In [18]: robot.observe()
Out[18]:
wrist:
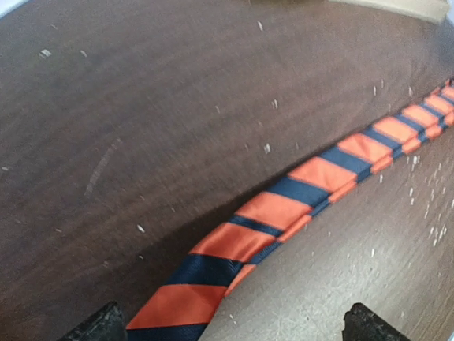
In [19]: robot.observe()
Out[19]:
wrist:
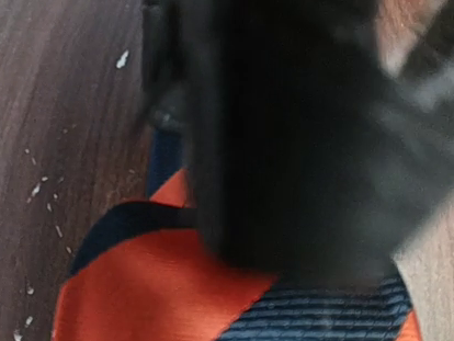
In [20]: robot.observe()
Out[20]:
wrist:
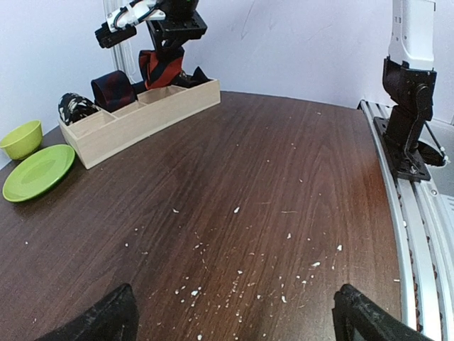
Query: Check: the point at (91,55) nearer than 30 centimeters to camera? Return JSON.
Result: {"value": false}
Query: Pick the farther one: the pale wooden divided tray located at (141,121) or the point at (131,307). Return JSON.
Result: {"value": "pale wooden divided tray located at (141,121)"}
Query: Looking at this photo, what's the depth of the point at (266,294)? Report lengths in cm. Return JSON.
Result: {"value_cm": 18.4}
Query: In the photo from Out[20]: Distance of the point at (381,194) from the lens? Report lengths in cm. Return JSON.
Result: {"value_cm": 27.1}
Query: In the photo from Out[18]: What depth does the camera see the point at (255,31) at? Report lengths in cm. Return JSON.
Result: {"value_cm": 27.3}
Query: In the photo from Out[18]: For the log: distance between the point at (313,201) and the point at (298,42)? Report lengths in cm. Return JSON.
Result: {"value_cm": 18.5}
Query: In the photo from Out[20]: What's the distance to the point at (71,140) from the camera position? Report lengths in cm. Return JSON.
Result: {"value_cm": 33.4}
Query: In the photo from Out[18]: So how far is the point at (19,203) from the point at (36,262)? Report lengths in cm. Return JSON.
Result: {"value_cm": 5.5}
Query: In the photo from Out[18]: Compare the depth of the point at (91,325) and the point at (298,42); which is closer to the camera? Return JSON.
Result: {"value": "point at (91,325)"}
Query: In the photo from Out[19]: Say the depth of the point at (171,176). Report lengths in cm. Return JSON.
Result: {"value_cm": 11.6}
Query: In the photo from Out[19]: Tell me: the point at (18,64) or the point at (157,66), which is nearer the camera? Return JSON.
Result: {"value": "point at (157,66)"}
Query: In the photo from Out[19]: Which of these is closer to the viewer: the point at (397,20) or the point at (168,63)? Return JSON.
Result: {"value": "point at (168,63)"}
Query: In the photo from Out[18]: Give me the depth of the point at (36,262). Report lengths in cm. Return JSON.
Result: {"value_cm": 16.9}
